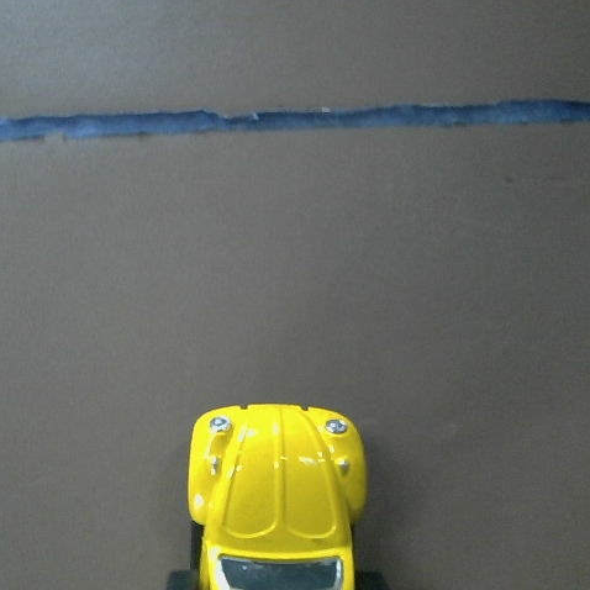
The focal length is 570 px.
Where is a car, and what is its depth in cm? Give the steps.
Location: (278, 472)
Edge pixels: (188, 496), (365, 496)
Span in pixels = 365 − 188 = 177 px
True span ≈ 4.7 cm
Depth = focal length × true span ÷ span in pixels = 570 × 4.7 ÷ 177 = 15.1 cm
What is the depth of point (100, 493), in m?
0.176
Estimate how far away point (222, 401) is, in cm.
18.4
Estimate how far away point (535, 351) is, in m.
0.193
